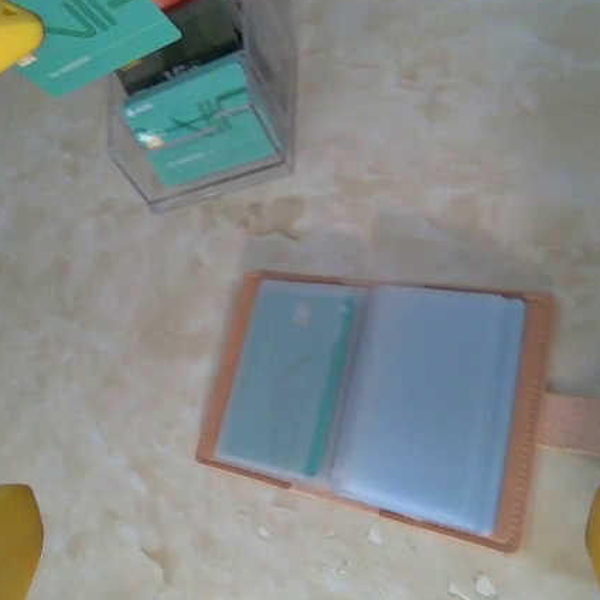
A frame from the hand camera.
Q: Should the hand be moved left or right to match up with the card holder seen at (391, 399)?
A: right
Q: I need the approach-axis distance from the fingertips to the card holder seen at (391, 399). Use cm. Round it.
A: 13 cm
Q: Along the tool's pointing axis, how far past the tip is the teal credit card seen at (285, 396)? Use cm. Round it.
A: 15 cm
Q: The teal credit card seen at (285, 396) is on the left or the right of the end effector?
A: left
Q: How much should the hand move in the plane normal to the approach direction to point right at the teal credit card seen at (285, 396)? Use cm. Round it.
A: left by 1 cm; down by 9 cm
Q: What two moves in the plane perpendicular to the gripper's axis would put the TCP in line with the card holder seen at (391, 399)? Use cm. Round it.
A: right by 3 cm; down by 7 cm
